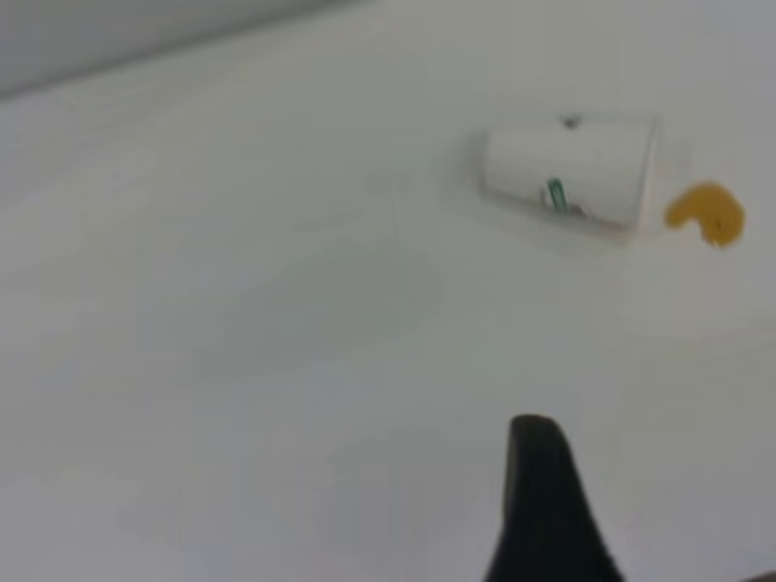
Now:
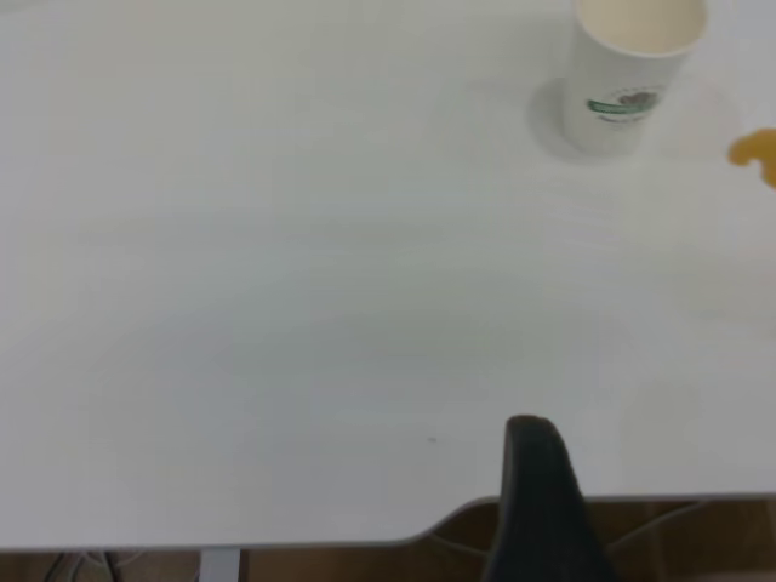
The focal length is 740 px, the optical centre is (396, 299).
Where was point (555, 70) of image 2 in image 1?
[468, 174]
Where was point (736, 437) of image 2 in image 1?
[735, 522]
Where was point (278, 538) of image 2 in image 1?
out of view
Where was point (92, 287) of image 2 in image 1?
[75, 537]
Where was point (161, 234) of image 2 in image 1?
[128, 459]
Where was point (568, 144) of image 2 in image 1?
[500, 252]
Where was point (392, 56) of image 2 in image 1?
[305, 201]
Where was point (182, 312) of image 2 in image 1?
[170, 539]
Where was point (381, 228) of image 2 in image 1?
[342, 391]
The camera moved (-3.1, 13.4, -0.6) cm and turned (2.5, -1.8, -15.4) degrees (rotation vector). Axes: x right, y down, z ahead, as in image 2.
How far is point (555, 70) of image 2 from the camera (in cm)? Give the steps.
Match in image 1: (468, 174)
Lens distortion: small
Without the rotation = (468, 174) rotated by (-2.5, 1.8, 15.4) degrees = (517, 233)
Parallax in y = 233 - 70 = 163 px
Pixels from centre = 233 - 299 = -66 px
Depth = (focal length * move down - pixels from centre * move ahead) / parallax = (740 * 13.4 - (-66) * (-0.6)) / 163 = (9916 - 39.6) / 163 = 9876.4 / 163 = 60.6 cm
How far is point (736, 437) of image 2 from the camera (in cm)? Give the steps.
Match in image 1: (735, 522)
Lens distortion: small
Without the rotation = (735, 522) rotated by (-2.5, 1.8, 15.4) degrees = (691, 649)
Parallax in y = 649 - 437 = 212 px
Pixels from centre = 649 - 299 = 350 px
Depth = (focal length * move down - pixels from centre * move ahead) / parallax = (740 * 13.4 - 350 * (-0.6)) / 212 = (9916 - (-210)) / 212 = 10126 / 212 = 47.8 cm
